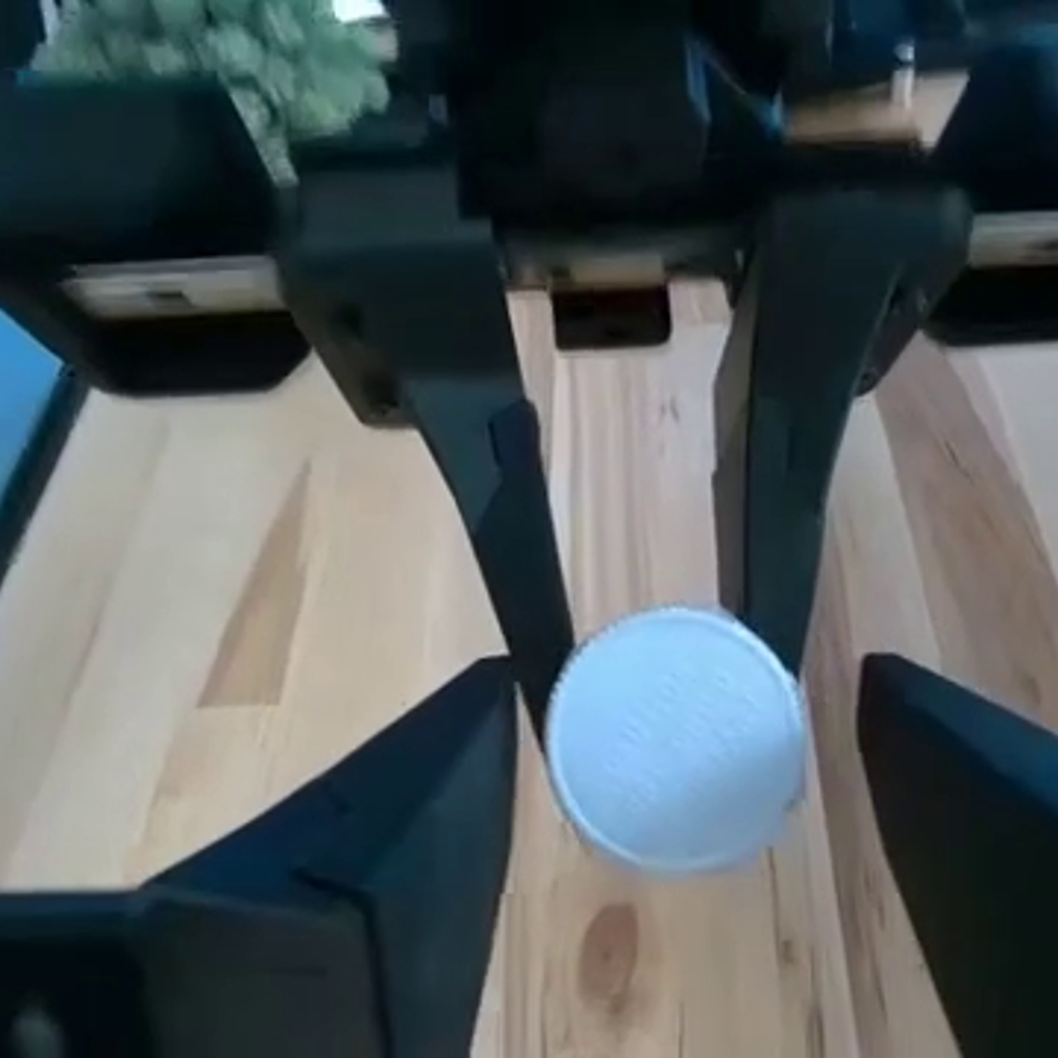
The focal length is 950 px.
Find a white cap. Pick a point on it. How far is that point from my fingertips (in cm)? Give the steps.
Where the fingertips would meet: pixel (703, 696), depth ~ 10.9 cm
White cap: pixel (671, 733), depth ~ 9.5 cm
Forward = object depth - fingertip depth = 9.5 - 10.9 = -1.4 cm
Right of the fingertips ~ -0.4 cm
Down from the fingertips ~ 0.1 cm
Total distance = sqrt(forward**2 + right**2 + down**2) = sqrt((-1.4)**2 + (-0.4)**2 + 0.1**2) = 1.5 cm
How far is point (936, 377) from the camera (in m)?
0.39
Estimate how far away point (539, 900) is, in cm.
28.1
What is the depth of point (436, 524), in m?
0.37
